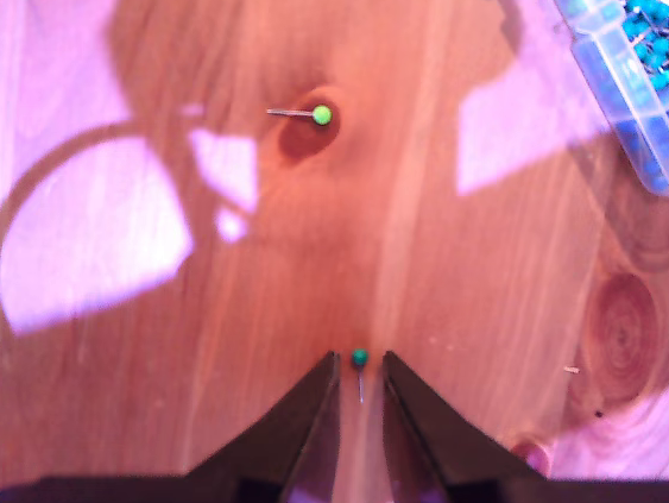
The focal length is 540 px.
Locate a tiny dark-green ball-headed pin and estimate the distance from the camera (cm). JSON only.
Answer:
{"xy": [359, 356], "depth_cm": 13.3}

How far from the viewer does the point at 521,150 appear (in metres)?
0.128

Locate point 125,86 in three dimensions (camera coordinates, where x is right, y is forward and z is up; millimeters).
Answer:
(-47, 122, 37)

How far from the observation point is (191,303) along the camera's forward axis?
0.426 ft

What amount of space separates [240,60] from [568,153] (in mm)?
80

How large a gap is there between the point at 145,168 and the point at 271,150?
0.095ft

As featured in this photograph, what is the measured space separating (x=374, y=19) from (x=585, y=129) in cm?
5.6

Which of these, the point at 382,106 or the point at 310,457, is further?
the point at 382,106

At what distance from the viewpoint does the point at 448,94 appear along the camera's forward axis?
126 mm

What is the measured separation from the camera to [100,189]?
125mm

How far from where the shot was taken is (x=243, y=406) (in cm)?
13.4

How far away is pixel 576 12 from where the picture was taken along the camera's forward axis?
0.366ft

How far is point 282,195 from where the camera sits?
0.418 ft

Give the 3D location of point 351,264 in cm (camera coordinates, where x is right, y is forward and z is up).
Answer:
(0.4, 13.0, -0.3)

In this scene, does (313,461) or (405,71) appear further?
(405,71)

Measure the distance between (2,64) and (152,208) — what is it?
0.044 metres

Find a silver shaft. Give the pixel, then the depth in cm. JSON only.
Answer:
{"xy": [290, 113], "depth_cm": 12.4}

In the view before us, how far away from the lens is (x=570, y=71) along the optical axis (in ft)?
0.414

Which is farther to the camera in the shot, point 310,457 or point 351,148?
point 351,148
